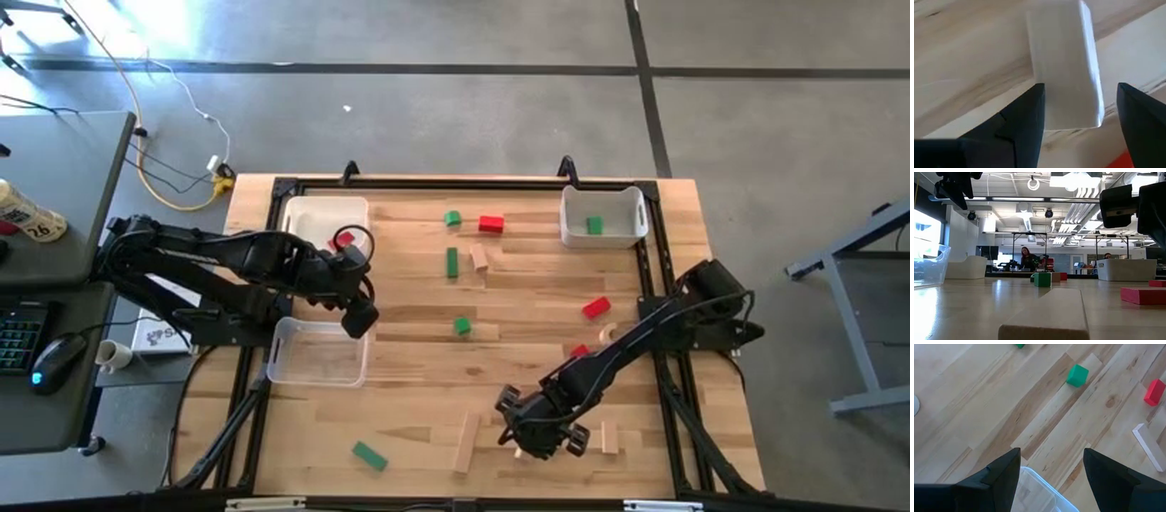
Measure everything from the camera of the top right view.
where's the small plain light-wood block @ x=1065, y=63 from the tool tip, lateral vertical and depth
Use m.
Answer:
0.009 to the left, then 0.010 up, then 0.012 forward
